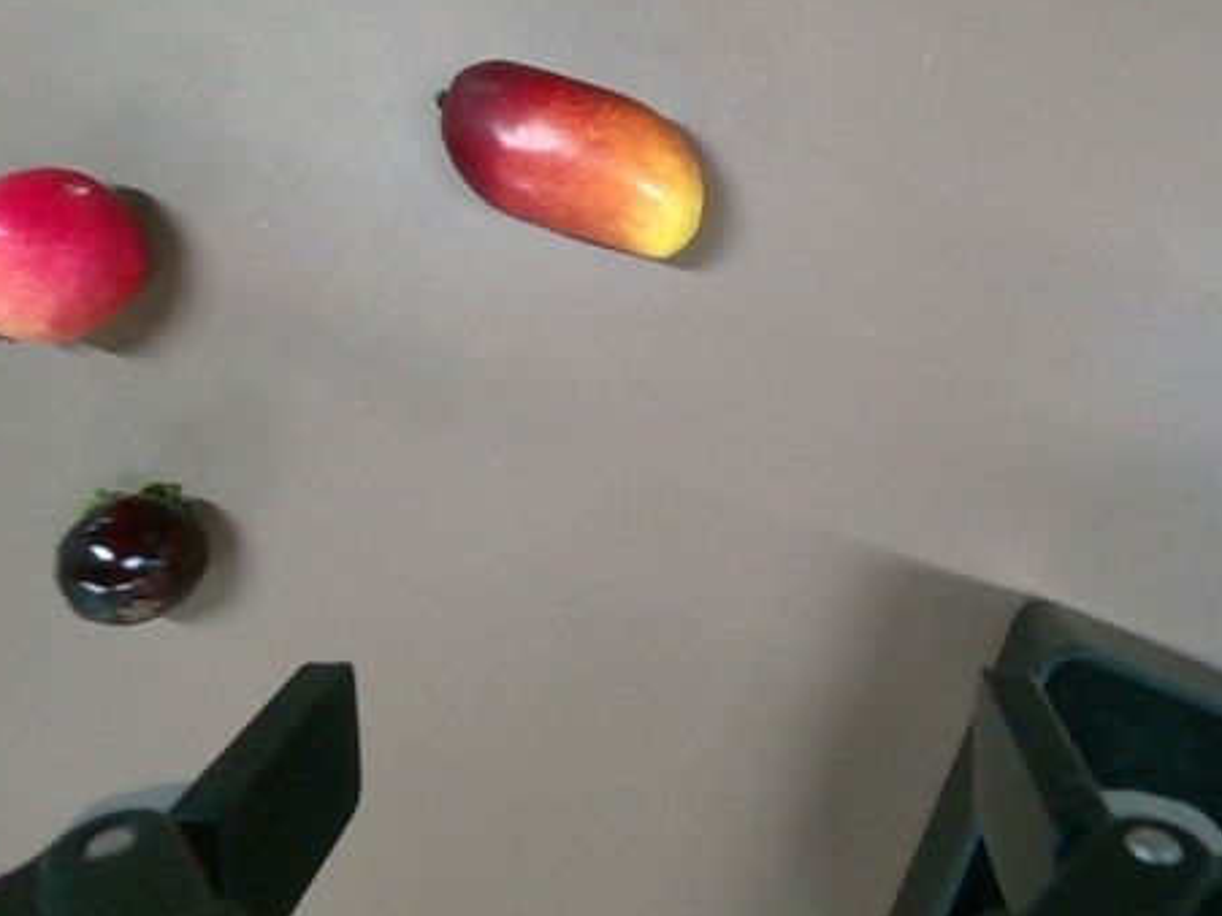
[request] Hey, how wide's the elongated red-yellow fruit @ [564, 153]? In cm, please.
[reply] 5.9 centimetres
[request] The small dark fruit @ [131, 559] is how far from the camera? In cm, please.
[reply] 46.3 centimetres
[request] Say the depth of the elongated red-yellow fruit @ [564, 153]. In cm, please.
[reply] 42.5 centimetres
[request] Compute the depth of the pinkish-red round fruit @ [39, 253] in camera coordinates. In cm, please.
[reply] 44.8 centimetres
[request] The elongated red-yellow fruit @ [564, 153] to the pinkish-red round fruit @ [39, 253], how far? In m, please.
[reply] 0.235 metres
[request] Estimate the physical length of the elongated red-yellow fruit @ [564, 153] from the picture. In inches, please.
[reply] 4.5 inches
